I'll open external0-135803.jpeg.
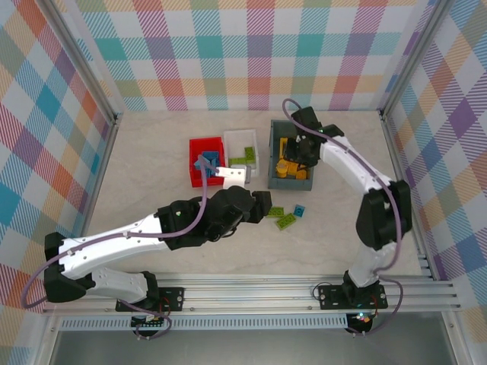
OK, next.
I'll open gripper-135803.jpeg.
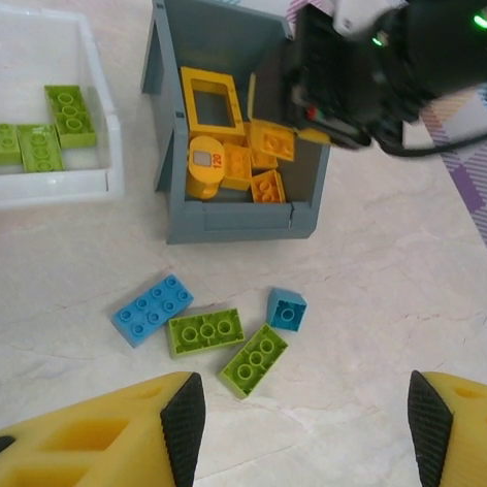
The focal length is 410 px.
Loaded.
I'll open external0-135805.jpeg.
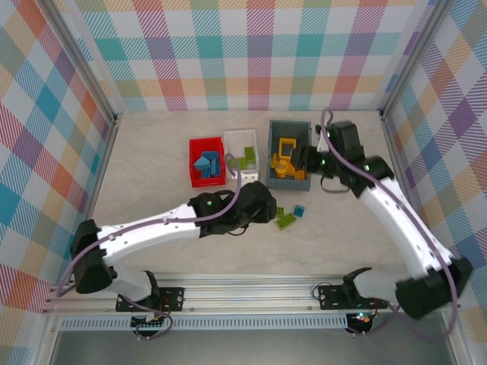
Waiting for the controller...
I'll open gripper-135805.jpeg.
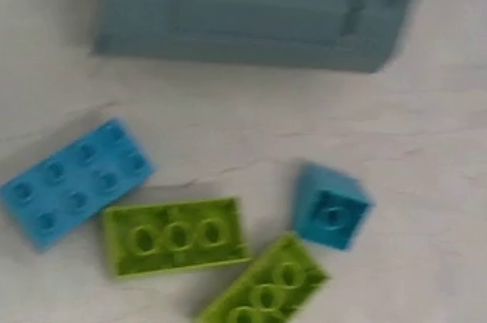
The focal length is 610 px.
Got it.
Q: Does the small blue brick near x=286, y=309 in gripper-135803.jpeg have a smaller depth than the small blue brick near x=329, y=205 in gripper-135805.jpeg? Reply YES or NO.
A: NO
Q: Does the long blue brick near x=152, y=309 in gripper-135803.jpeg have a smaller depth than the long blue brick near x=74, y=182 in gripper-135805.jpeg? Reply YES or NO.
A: NO
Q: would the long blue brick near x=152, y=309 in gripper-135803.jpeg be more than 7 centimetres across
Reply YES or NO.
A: NO
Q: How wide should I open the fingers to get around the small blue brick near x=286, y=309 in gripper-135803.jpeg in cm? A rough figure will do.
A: ~4 centimetres
